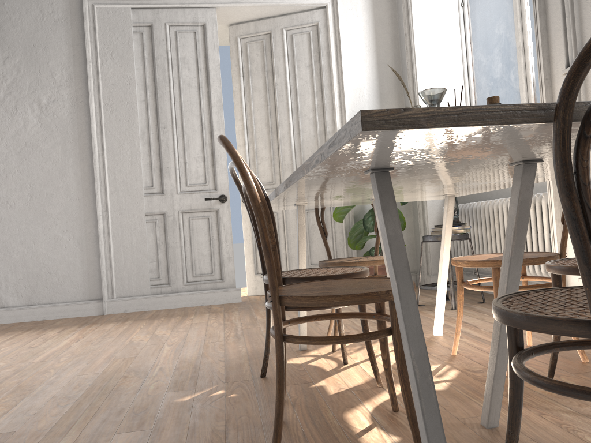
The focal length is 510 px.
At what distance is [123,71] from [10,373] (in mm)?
3034

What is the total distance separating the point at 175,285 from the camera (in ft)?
15.7

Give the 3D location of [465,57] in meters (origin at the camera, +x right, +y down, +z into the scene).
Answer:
(1.59, -1.57, 4.78)

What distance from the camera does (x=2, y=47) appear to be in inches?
181

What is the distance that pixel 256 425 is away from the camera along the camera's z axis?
1667mm

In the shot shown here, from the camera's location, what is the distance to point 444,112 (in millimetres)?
719

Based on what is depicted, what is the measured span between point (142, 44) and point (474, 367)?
163 inches

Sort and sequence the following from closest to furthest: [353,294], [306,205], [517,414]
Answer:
1. [517,414]
2. [353,294]
3. [306,205]

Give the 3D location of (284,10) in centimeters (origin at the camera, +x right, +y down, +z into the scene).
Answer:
(-11, -214, 507)

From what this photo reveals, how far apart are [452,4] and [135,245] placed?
3.72 metres

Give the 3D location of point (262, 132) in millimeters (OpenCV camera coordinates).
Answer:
(-333, -956, 5231)

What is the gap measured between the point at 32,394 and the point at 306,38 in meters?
4.08

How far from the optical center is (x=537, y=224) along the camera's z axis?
3233mm

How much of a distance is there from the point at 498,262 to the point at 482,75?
3.07 metres

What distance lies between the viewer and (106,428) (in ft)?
5.71

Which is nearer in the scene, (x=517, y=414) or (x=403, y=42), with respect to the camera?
(x=517, y=414)

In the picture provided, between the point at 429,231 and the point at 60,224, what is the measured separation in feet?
11.0

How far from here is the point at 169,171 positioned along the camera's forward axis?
15.7 feet

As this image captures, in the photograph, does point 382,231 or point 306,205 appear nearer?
point 382,231

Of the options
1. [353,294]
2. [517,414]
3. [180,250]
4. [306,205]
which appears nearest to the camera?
[517,414]

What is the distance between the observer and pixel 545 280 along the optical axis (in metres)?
2.27

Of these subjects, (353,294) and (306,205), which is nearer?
(353,294)

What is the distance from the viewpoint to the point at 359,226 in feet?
15.8
